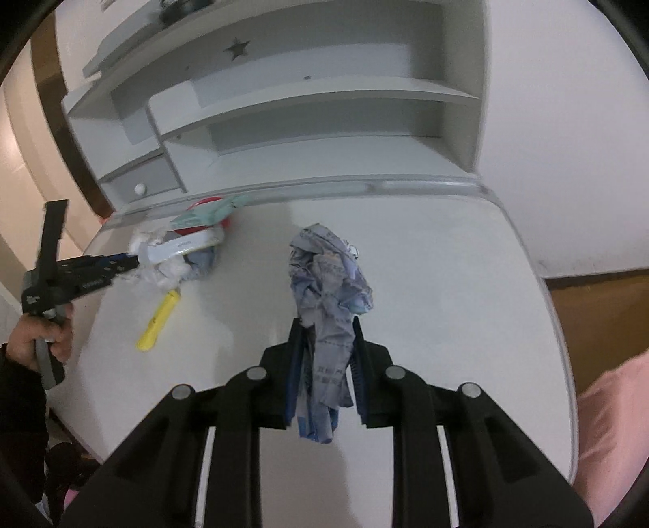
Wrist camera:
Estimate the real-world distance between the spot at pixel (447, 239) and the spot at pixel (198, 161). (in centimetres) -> 47
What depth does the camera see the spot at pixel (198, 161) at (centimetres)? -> 42
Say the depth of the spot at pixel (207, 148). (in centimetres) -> 45
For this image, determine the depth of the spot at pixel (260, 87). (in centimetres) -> 37
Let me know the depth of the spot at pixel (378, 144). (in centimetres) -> 41
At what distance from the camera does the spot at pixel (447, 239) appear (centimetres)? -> 24
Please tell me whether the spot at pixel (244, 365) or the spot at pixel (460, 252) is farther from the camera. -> spot at pixel (460, 252)
